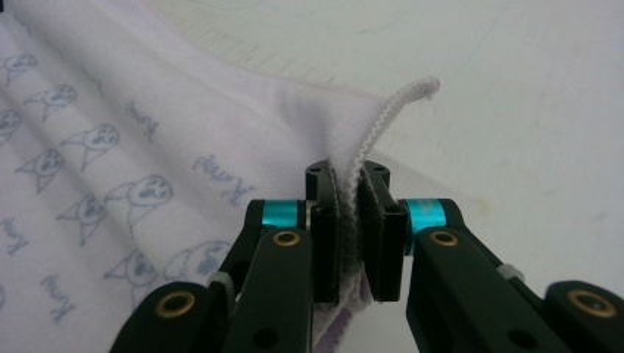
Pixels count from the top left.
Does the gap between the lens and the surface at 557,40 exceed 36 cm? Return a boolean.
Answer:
false
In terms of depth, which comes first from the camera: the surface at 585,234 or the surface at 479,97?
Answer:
the surface at 585,234
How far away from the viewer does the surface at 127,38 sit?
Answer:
21.7 cm
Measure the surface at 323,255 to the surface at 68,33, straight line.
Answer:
25.4 cm
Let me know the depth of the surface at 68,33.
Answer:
22.1 cm
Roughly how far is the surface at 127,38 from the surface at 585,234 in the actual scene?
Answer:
29.1 cm
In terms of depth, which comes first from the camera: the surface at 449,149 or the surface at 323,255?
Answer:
the surface at 323,255
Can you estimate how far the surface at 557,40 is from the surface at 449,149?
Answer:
15.1 cm
